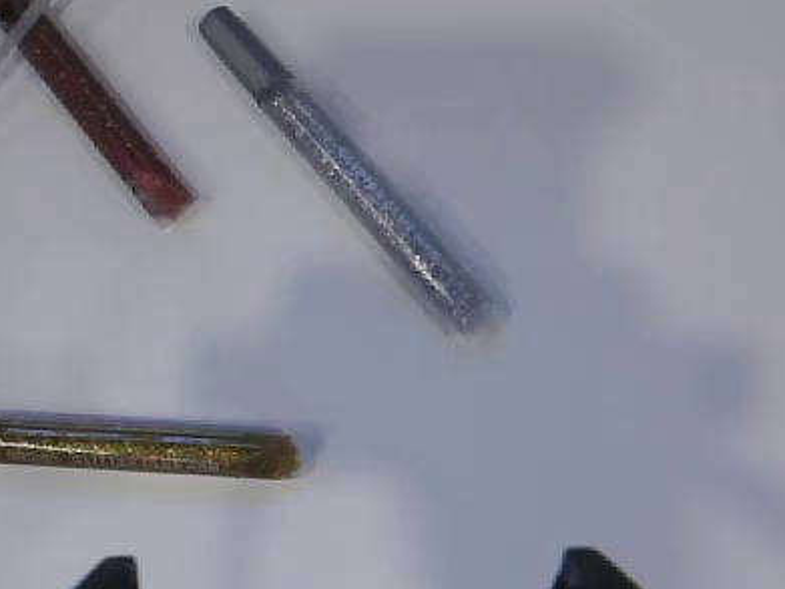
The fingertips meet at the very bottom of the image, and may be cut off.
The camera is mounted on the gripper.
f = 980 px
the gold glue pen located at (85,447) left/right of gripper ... left
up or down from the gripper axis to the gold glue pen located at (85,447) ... down
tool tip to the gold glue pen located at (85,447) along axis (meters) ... 0.164
